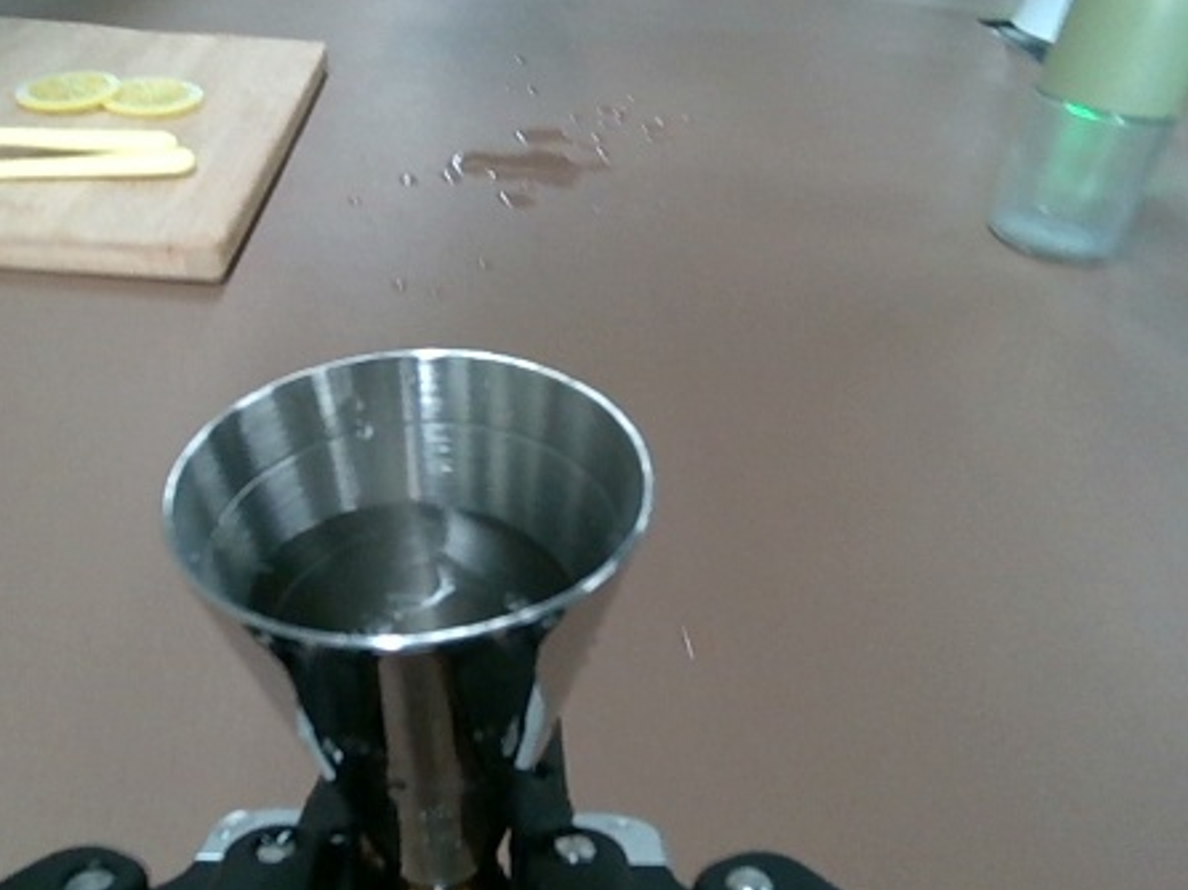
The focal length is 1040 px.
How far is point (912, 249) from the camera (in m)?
0.573
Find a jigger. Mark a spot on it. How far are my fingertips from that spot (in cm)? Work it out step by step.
Where the fingertips would meet: pixel (450, 772), depth ≈ 16.4 cm
Jigger: pixel (414, 523), depth ≈ 13.0 cm
Ahead = object depth - fingertip depth = 13.0 - 16.4 = -3.4 cm
Right of the fingertips ≈ -0.2 cm
Down from the fingertips ≈ -4.4 cm
Total distance = √(ahead² + right² + down²) = √((-3.4)² + (-0.2)² + (-4.4)²) = 5.6 cm
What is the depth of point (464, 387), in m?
0.127
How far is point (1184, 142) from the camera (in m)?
0.808
